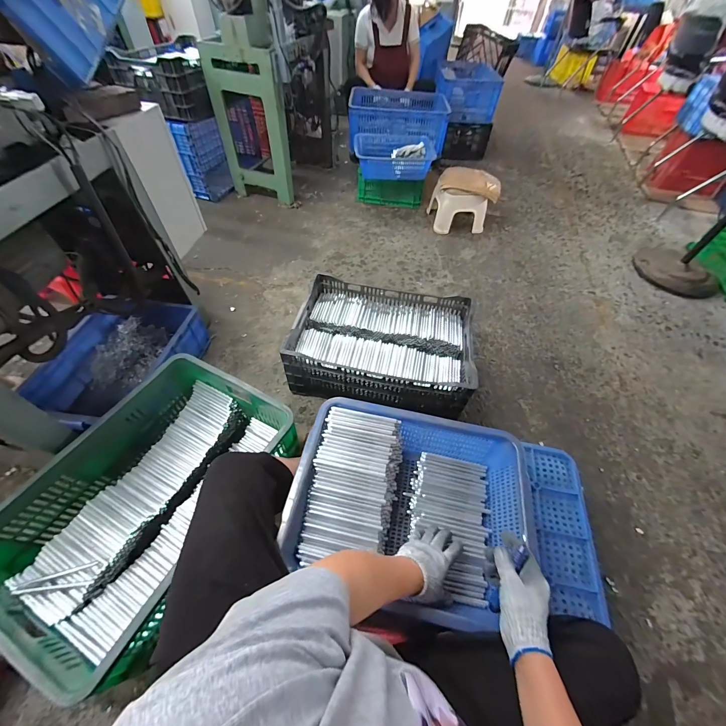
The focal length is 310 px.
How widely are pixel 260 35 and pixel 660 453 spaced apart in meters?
2.472

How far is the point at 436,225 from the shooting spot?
6.062 feet

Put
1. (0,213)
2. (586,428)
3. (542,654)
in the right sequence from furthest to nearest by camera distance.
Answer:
1. (586,428)
2. (0,213)
3. (542,654)

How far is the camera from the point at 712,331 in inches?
58.54

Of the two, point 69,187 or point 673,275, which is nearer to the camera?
point 69,187

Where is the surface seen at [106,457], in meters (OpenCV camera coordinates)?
(-0.698, 0.257, 0.835)

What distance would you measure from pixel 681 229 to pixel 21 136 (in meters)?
3.074

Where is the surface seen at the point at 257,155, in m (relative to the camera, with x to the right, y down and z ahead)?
(-0.789, -1.554, 2.307)

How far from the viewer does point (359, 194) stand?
2.062 metres

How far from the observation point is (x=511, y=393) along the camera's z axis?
118.4 centimetres

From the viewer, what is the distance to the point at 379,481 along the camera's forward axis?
609mm

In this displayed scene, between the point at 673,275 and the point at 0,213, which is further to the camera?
the point at 673,275

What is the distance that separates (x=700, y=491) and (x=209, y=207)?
2712 mm

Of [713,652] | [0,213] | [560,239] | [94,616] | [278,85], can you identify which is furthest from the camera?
[560,239]

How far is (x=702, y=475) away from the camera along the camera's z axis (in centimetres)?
104.0

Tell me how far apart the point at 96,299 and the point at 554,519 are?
148.3 centimetres

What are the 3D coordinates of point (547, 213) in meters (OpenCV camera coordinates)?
(1.242, -1.008, 2.075)

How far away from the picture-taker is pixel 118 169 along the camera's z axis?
79.4 cm

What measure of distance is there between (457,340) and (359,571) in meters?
0.897

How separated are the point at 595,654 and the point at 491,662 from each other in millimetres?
147

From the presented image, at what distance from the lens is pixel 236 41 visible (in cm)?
146.3

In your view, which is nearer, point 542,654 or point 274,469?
point 542,654

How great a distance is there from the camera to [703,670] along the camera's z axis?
0.749 m
